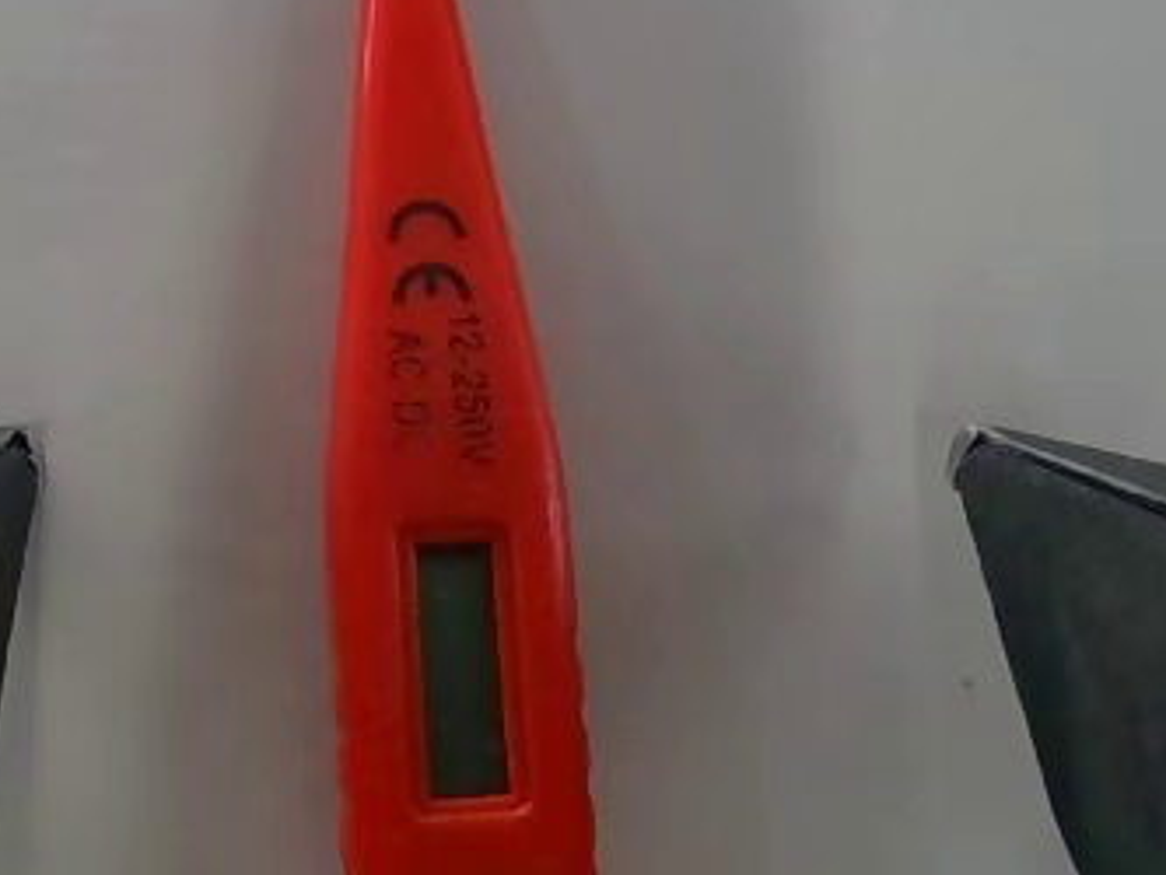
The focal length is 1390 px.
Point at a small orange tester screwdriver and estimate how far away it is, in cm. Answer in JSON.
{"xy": [456, 617], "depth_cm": 9.5}
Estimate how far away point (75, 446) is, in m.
0.105
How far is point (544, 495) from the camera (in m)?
0.096
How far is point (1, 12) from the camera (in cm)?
10.8
